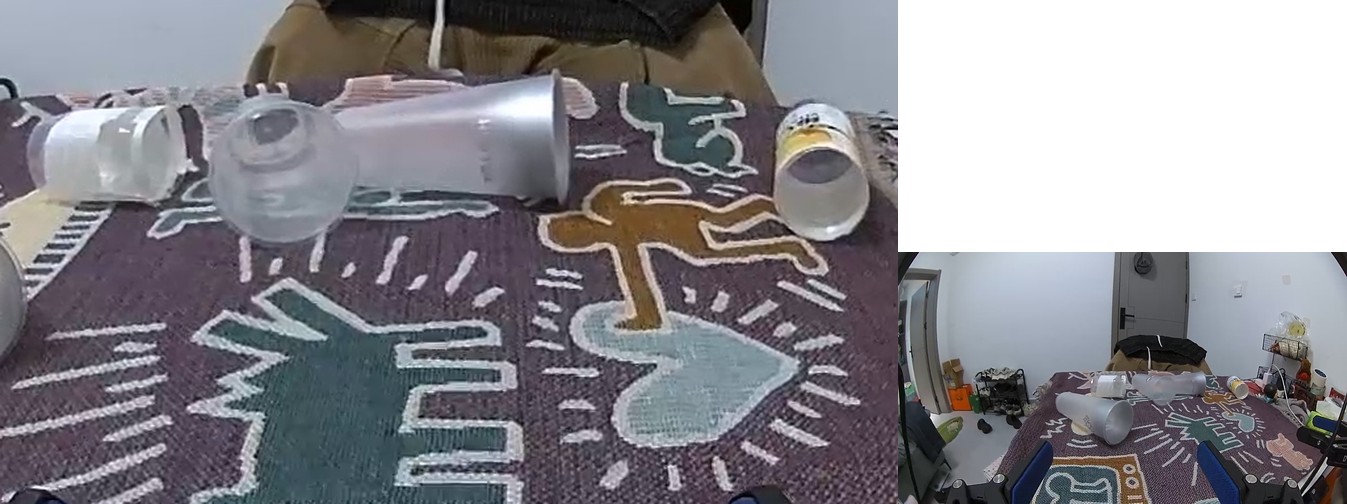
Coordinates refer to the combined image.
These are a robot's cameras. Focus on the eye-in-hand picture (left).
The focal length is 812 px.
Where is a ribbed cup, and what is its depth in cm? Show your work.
Location: (107, 151)
Opposite edges: (110, 106), (110, 201)
Apparent size = 201 − 106 = 95 px
Real size ≈ 6.4 cm
Distance = focal length × real size ÷ apparent size = 812 × 6.4 ÷ 95 = 54.7 cm
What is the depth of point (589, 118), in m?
0.615
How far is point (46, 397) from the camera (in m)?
0.353
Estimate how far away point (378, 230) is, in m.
0.490
